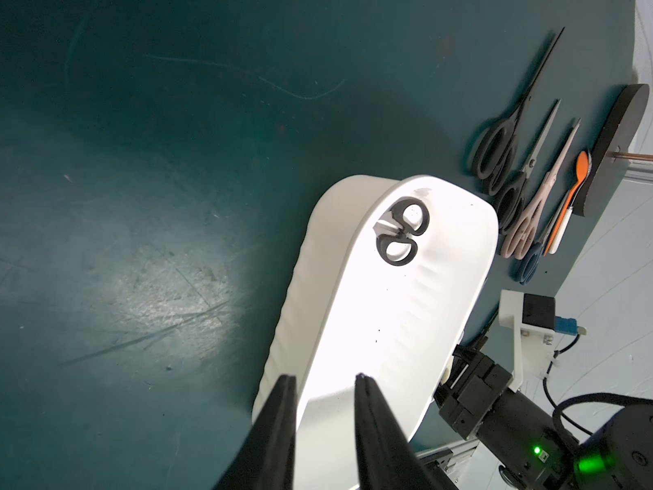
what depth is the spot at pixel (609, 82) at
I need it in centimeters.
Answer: 41.1 cm or so.
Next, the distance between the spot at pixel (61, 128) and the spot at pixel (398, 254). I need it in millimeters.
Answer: Close to 228 mm.
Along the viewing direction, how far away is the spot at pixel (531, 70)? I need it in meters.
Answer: 0.283 m or so.
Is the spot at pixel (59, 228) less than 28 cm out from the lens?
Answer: Yes
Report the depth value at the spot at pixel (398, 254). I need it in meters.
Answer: Roughly 0.248 m.
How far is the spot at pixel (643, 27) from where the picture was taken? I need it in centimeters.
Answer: Maybe 40.2 cm.
